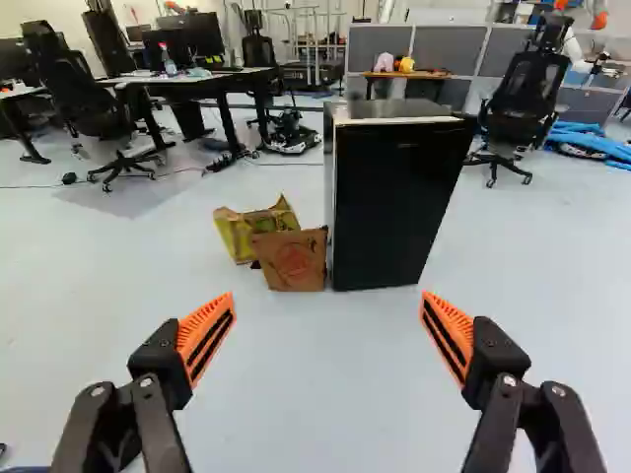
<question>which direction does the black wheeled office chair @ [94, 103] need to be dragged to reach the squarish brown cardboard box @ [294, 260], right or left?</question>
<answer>Right.</answer>
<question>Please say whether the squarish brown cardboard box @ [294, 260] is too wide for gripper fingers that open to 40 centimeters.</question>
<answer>No.</answer>
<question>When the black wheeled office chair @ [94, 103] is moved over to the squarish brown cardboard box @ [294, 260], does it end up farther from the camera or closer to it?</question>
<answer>Closer.</answer>
